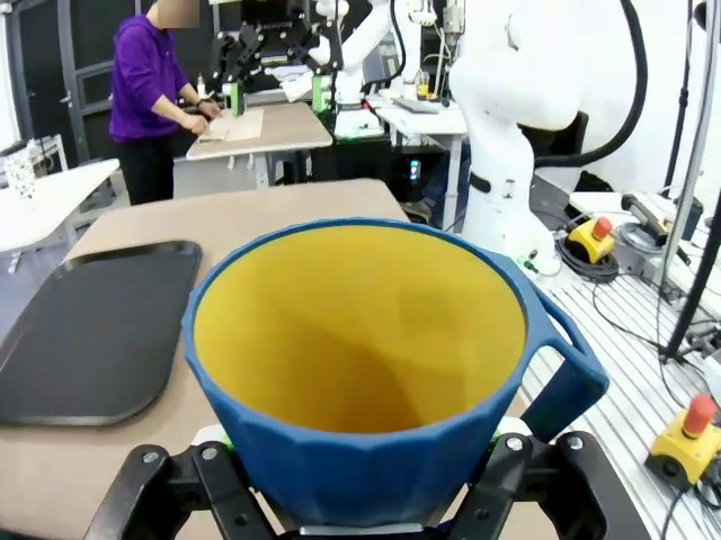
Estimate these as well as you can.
For this image, determine the depth of the spot at (586,509). [inches]
2.9
depth of the spot at (158,354)
[inches]
15.0
How far is the spot at (282,165) from me, looking through this camera (inches)?
103.9
Compute the norm of the vector from the spot at (158,354) to the spot at (282,165). [inches]
95.5
So how far away from us is the spot at (444,137) in this picture (inches)?
72.6
Based on this photo, what's the distance between the spot at (377,151) and the spot at (326,267) (inches)?
66.6
